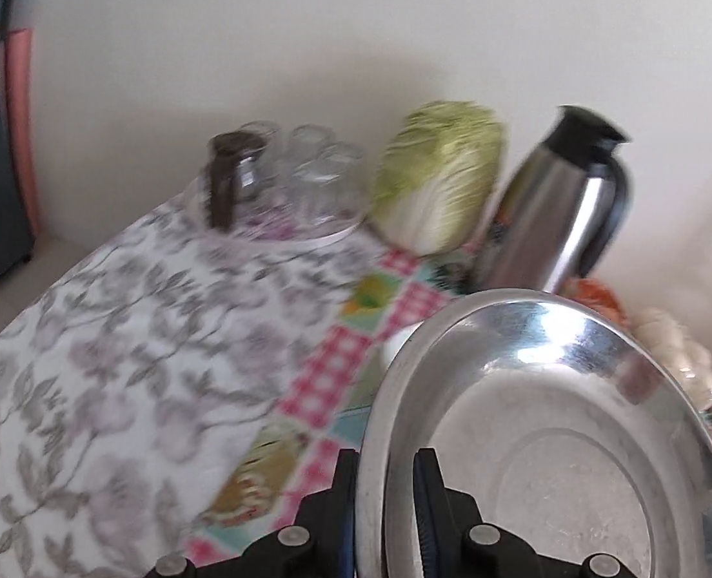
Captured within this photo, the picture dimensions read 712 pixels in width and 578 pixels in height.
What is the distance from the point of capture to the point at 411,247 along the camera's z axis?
1.699 ft

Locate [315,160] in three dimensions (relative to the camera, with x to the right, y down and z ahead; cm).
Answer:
(-5.6, -17.6, 51.7)

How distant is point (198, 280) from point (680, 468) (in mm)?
482

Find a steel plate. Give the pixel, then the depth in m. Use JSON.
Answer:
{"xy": [551, 471], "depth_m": 0.158}

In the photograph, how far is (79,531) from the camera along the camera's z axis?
20.3cm

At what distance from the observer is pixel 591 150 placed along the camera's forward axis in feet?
1.147

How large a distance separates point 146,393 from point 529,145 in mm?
593

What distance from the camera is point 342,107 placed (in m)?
0.613

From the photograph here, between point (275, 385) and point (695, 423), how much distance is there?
1.101 ft

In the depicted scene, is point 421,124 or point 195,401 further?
point 421,124

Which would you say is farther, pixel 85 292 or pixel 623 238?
pixel 623 238

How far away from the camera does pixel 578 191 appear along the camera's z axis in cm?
37.7

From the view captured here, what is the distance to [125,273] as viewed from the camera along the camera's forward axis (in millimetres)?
423

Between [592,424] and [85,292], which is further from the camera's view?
[85,292]

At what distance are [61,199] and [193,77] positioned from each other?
71.8 cm

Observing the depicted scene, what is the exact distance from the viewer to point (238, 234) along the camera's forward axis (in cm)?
50.8

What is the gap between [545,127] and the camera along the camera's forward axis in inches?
20.25

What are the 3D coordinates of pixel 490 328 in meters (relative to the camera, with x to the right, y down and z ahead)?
(0.063, 0.018, 0.177)
